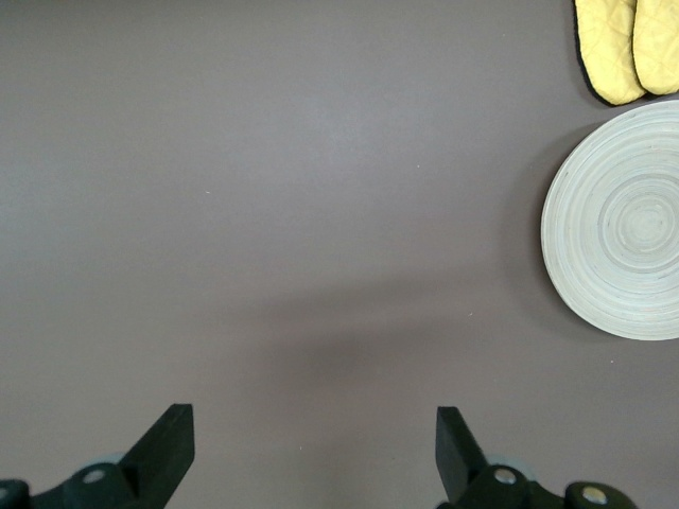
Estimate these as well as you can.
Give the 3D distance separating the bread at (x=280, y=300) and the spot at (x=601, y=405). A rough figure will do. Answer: no bread visible
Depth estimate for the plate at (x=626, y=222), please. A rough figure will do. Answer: 53 centimetres
